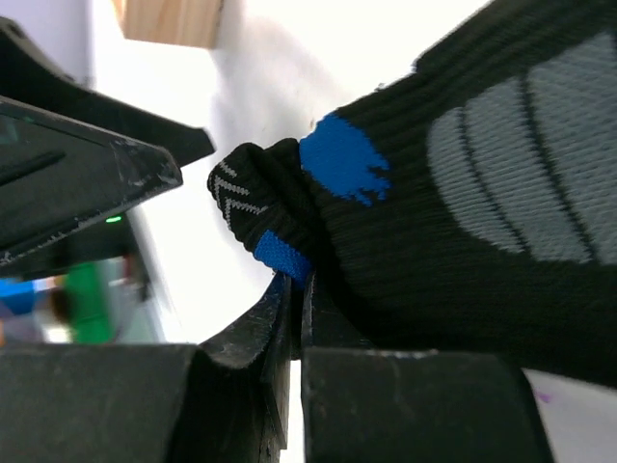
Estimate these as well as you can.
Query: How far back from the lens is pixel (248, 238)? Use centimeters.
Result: 13.7 cm
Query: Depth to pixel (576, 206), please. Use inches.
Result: 3.1 in
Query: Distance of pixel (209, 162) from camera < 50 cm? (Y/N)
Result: Y
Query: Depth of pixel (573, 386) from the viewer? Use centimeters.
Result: 9.0 cm
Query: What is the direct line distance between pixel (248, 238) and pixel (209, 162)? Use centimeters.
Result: 12.8 cm
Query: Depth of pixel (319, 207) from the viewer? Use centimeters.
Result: 13.1 cm
